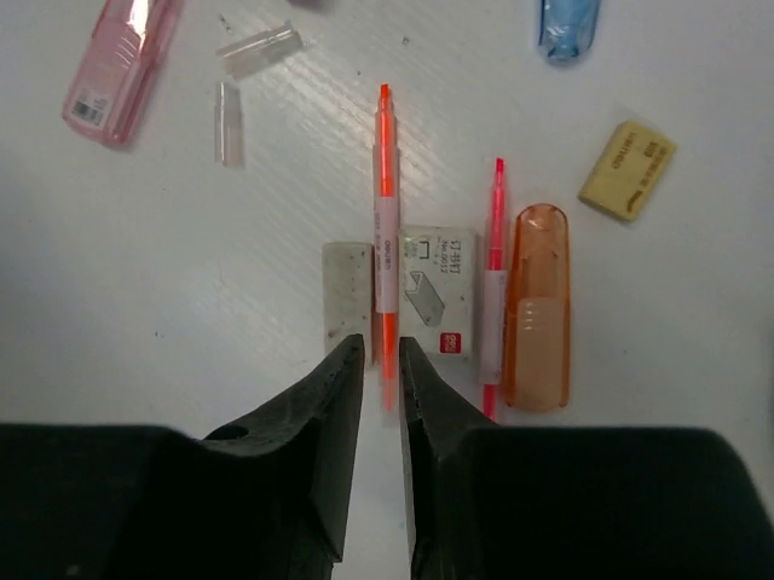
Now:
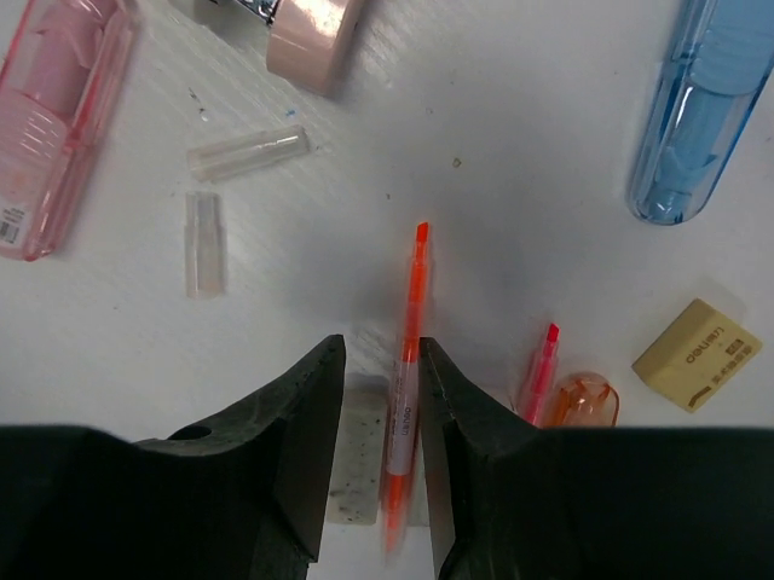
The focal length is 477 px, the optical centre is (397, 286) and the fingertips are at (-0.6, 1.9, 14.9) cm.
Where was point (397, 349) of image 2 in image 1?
[375, 191]
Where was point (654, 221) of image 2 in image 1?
[559, 57]
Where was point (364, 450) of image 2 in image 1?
[354, 284]
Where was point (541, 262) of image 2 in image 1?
[481, 108]
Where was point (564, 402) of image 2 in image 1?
[521, 226]
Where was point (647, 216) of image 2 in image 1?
[551, 52]
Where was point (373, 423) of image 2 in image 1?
[359, 256]
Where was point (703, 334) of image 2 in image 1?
[621, 142]
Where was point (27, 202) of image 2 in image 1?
[110, 93]
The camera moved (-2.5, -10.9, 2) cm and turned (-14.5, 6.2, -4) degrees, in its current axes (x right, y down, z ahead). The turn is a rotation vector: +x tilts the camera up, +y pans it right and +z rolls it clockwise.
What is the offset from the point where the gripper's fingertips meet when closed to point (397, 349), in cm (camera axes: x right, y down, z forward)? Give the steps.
Match in image 1: (375, 191)
Lens distortion: small
Corrected for the turn = (375, 191) rotated by (14.5, -6.2, 4) degrees = (330, 50)
Disparity in y = 50 - 349 = -299 px
Pixels from centre = 50 - 286 = -236 px
Depth = (focal length * move down - pixels from centre * move ahead) / disparity = (477 * (-10.9) - (-236) * 2) / (-299) = (-5199.3 - (-472)) / (-299) = -4727.3 / (-299) = 15.8 cm
Right of the camera = (x - centre x) * depth / focal length = (397 - 397) * 15.8 / 477 = 0.0 cm
Down from the camera = (y - centre y) * depth / focal length = (349 - 286) * 15.8 / 477 = 2.1 cm
Offset = (right, down, depth) - fingertips = (0.0, 2.1, 15.8) - (-0.6, 1.9, 14.9) = (0.6, 0.2, 0.9) cm
Is that point where the fingertips would close? yes
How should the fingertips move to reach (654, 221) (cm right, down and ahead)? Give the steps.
Match in image 1: (559, 57)
Lens distortion: small
Corrected for the turn = (559, 57) rotated by (14.5, -6.2, 4) degrees = (547, -91)
Disparity in y = -91 - 221 = -312 px
Pixels from centre = -91 - 286 = -377 px
Depth = (focal length * move down - pixels from centre * move ahead) / disparity = (477 * (-10.9) - (-377) * 2) / (-312) = (-5199.3 - (-754)) / (-312) = -4445.3 / (-312) = 14.2 cm
Right of the camera = (x - centre x) * depth / focal length = (654 - 397) * 14.2 / 477 = 7.7 cm
Down from the camera = (y - centre y) * depth / focal length = (221 - 286) * 14.2 / 477 = -1.9 cm
Offset = (right, down, depth) - fingertips = (7.7, -1.9, 14.2) - (-0.6, 1.9, 14.9) = (8.3, -3.8, -0.7) cm
Is that point where the fingertips would close? no
